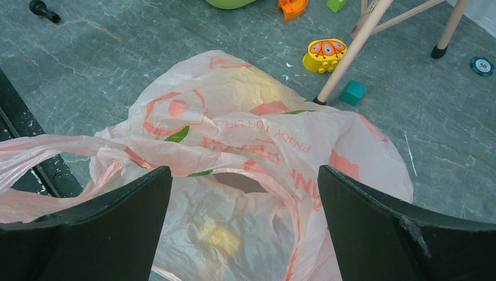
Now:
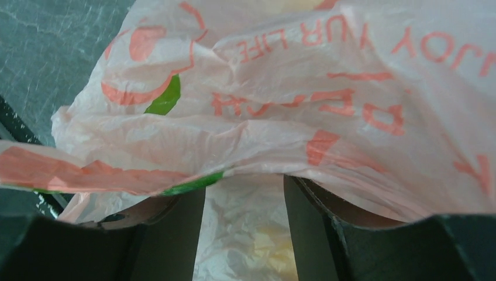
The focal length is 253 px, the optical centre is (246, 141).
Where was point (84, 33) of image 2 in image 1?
[109, 81]
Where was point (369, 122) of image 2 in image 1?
[269, 159]
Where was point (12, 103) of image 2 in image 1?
[37, 115]
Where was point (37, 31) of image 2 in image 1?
[72, 72]
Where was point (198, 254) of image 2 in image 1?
[169, 227]
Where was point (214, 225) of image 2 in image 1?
[182, 210]
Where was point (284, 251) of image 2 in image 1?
[220, 232]
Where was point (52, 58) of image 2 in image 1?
[80, 92]
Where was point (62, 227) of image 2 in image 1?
on the gripper
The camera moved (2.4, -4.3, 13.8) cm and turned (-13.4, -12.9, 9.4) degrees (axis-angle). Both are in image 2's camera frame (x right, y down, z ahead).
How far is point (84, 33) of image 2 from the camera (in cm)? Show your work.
Same point in image 1: (109, 81)
Lens distortion: small
Corrected for the turn = (109, 81) rotated by (13.4, 12.9, -9.4) degrees = (156, 42)
Parallax in x = 156 - 84 = 72 px
Pixels from centre = 156 - 246 = -90 px
Depth = (focal length · move right - pixels from centre · move ahead) / parallax = (253 · 2.4 - (-90) · 13.8) / 72 = (607.2 - (-1242)) / 72 = 1849.2 / 72 = 25.7 cm
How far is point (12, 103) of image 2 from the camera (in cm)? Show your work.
Same point in image 1: (37, 115)
Lens distortion: small
Corrected for the turn = (37, 115) rotated by (13.4, 12.9, -9.4) degrees = (108, 88)
Parallax in x = 108 - 12 = 96 px
Pixels from centre = 108 - 246 = -138 px
Depth = (focal length · move right - pixels from centre · move ahead) / parallax = (253 · 2.4 - (-138) · 13.8) / 96 = (607.2 - (-1904.4)) / 96 = 2511.6 / 96 = 26.2 cm
